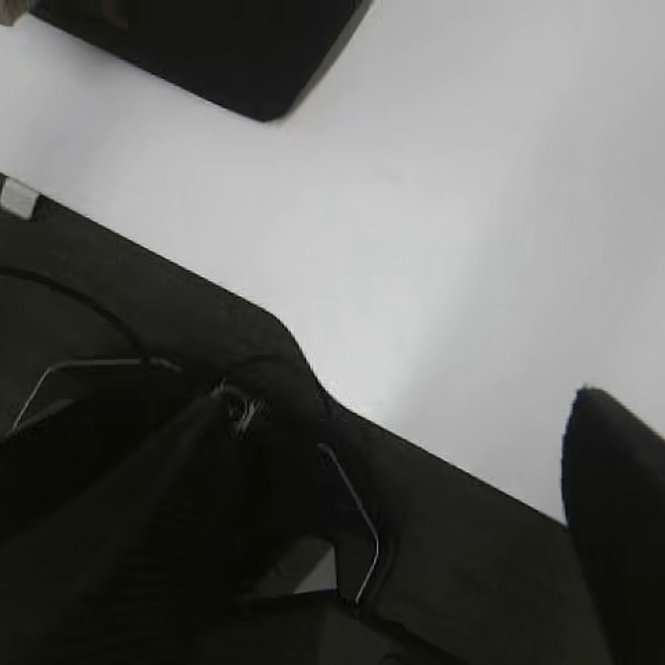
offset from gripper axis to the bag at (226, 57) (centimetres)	left by 8, up by 5
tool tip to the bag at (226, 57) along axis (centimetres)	24
